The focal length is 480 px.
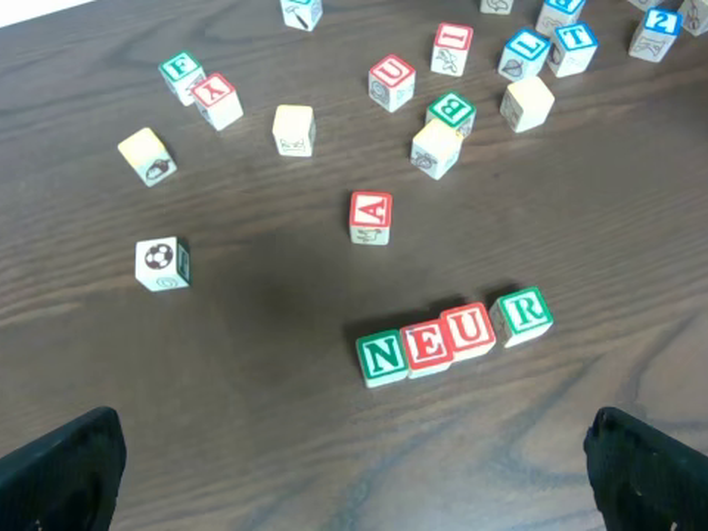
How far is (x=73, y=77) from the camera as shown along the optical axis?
1.517 ft

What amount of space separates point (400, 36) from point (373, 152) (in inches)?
5.58

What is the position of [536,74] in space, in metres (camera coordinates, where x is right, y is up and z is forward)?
(0.168, 0.177, 0.443)

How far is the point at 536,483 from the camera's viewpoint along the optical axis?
12.17 inches

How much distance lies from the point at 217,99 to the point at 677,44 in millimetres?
432

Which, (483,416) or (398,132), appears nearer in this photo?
(483,416)

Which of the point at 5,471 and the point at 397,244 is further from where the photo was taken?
the point at 397,244

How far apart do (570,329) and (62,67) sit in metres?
0.522

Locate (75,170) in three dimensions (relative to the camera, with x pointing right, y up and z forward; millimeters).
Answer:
(-246, 84, 419)

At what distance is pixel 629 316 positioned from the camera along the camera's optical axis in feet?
1.150

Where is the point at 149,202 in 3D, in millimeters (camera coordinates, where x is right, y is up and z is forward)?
(-173, 53, 403)

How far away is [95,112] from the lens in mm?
444

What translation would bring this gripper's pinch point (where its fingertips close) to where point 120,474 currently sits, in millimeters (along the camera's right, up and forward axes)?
(-46, -9, 2)

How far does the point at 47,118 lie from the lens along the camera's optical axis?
17.45 inches

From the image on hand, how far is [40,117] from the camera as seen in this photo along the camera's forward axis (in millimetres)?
444

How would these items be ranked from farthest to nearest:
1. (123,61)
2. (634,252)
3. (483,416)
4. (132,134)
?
1. (123,61)
2. (132,134)
3. (634,252)
4. (483,416)

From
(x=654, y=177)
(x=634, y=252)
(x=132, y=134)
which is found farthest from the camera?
(x=132, y=134)

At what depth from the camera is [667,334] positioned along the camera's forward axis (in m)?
0.344

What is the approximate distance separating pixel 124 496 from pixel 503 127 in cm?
40.9

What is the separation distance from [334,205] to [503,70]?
8.10 inches

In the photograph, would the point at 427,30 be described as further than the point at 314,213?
Yes

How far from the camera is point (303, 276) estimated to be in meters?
0.371

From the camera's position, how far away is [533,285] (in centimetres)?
36.2

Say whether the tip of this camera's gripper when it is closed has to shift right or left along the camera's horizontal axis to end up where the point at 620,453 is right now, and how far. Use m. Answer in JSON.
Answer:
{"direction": "right", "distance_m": 0.046}

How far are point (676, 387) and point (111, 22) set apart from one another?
0.603 m

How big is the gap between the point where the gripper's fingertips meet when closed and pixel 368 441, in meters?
0.243

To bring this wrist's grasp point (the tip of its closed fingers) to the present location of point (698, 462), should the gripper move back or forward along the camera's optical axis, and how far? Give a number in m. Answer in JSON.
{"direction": "back", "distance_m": 0.027}
